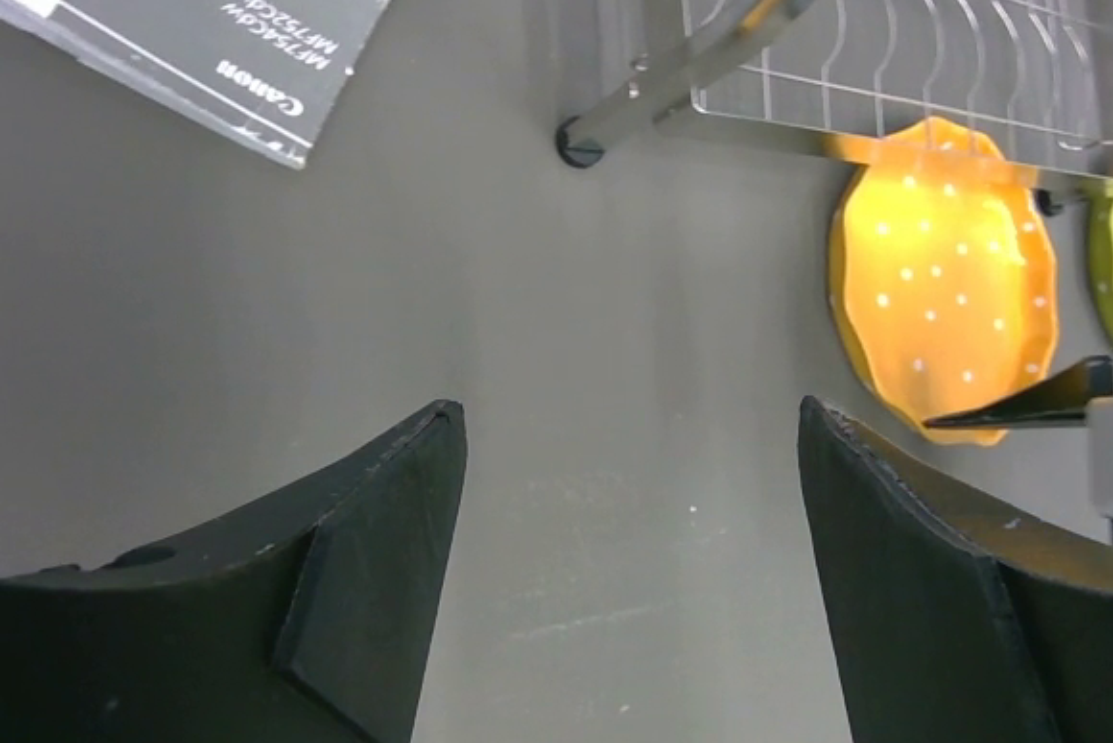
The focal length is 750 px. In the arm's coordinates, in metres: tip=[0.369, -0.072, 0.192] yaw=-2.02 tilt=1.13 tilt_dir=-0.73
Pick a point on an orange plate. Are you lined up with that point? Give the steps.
Orange plate: at (945, 269)
Where the gripper would land if lowered vertically: (412, 436)
Gap right in the image ≈ 0.317 m
Gap up in the image ≈ 0.105 m
Image right, in the arm's axes = (cos(yaw), sin(yaw)) = (cos(-2.02), sin(-2.02)) = (-0.434, -0.901)
Image up, in the arm's axes = (-sin(yaw), cos(yaw)) = (0.901, -0.434)
Move = gap right × image right + gap up × image up = 0.317 × (-0.434, -0.901) + 0.105 × (0.901, -0.434) = (-0.043, -0.331) m
New position = tip + move = (0.369, -0.072) + (-0.043, -0.331) = (0.326, -0.403) m
Length of the move = √((-0.043)² + (-0.331)²) = 0.334 m
Lined up (within 0.02 m)? 0.334 ≥ 0.02, so no
